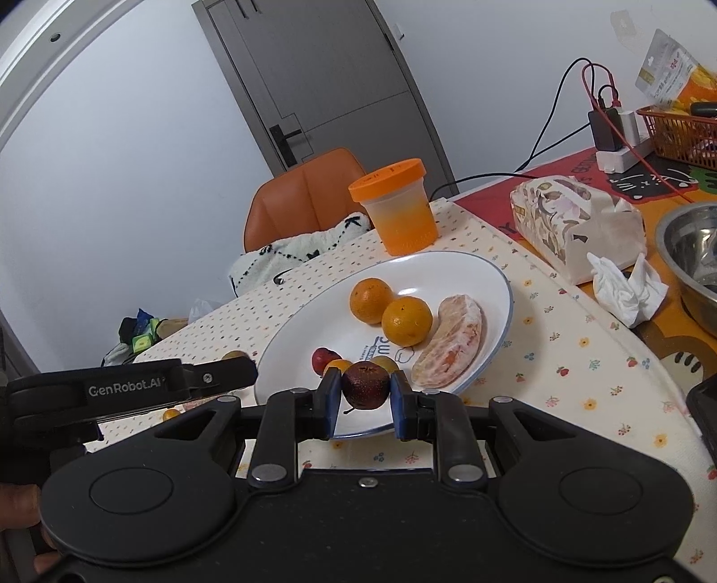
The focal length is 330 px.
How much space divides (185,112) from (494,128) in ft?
4.922

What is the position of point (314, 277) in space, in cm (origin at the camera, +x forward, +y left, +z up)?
(50.1, 8.0, 2.8)

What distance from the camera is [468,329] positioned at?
21.1 cm

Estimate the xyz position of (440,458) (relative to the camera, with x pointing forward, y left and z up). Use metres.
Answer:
(0.063, -0.015, -0.034)

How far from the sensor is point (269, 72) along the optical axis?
1366 millimetres

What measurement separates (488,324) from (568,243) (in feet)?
0.296

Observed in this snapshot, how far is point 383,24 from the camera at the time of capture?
4.356 ft

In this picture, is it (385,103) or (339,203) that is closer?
(339,203)

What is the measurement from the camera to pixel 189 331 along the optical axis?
0.563 metres

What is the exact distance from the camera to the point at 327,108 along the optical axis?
1498 millimetres

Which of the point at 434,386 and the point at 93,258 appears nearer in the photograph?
the point at 434,386

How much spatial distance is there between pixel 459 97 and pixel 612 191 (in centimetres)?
108.5

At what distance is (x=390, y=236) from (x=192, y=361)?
330 millimetres

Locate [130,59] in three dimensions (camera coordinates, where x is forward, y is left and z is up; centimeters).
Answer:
(115.5, 133.7, 133.0)

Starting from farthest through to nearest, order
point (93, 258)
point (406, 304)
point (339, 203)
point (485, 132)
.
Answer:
point (93, 258) → point (485, 132) → point (339, 203) → point (406, 304)

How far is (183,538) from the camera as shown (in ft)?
0.114

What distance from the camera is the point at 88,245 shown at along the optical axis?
152.5 cm

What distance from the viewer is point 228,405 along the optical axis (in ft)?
0.282

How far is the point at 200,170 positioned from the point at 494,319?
1.765 meters

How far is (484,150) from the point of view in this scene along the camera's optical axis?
1.246 m

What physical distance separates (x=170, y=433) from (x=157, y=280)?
202.6 cm

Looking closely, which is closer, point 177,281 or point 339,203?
point 339,203

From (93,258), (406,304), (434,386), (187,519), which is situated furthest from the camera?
(93,258)
